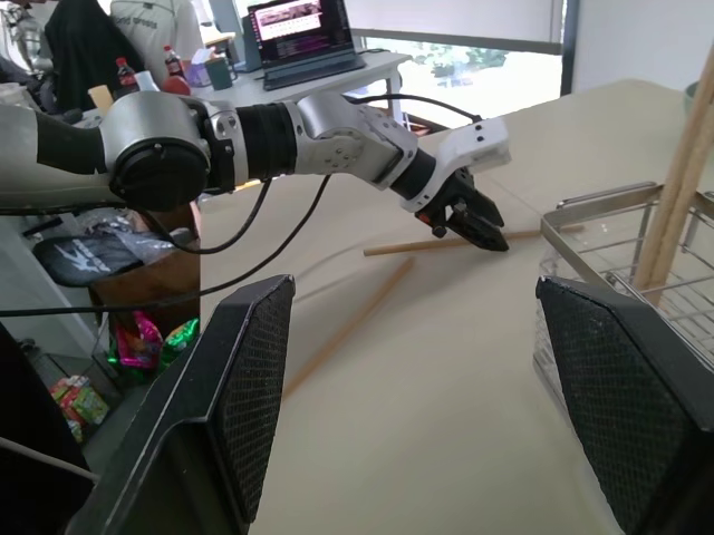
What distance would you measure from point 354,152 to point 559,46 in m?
0.96

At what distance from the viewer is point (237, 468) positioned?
64 mm

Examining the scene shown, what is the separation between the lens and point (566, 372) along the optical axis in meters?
0.09

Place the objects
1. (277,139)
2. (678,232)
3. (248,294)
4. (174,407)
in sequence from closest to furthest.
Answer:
1. (174,407)
2. (248,294)
3. (678,232)
4. (277,139)

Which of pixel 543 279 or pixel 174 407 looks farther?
pixel 543 279

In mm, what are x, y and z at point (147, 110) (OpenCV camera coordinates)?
(-139, -107, 299)

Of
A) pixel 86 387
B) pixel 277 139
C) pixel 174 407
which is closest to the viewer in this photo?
pixel 174 407

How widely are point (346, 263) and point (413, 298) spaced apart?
10.1cm

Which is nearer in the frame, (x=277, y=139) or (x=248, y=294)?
(x=248, y=294)

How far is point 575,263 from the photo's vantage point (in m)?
0.24

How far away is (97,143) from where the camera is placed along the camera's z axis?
30.5cm

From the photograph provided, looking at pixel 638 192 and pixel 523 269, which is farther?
pixel 523 269

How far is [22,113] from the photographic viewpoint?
0.28 m

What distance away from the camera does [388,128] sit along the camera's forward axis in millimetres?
391

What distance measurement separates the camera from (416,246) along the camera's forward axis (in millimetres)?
497

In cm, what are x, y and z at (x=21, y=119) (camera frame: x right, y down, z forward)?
(-21.0, -9.5, 27.8)

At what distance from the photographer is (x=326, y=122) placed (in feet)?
1.16

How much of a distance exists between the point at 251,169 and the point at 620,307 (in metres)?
0.31

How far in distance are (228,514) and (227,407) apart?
19 millimetres

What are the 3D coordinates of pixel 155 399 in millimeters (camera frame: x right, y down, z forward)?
(-27, 18, 61)

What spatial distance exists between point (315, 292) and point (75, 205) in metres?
0.24

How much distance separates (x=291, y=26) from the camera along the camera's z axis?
58.92 inches

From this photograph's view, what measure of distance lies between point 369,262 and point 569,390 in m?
0.41
